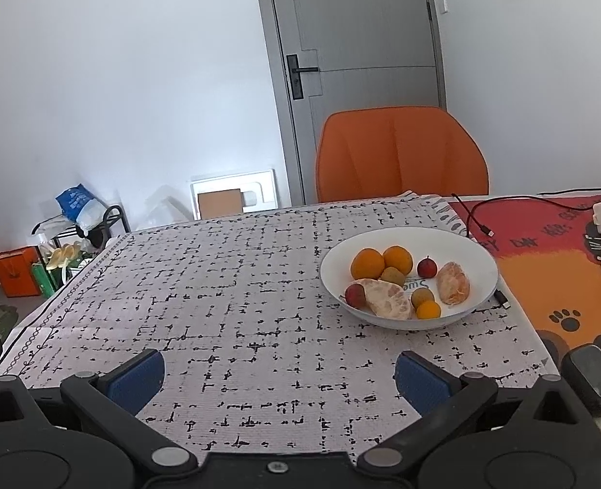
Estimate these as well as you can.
how much behind the surface at (326,168) is the surface at (157,64)
Measure in metres.
~0.8 m.
depth of the surface at (418,71)
Measure in metres.
~1.7 m.
Is the surface at (309,340) more distant from the camera than 0.5 m?
No.
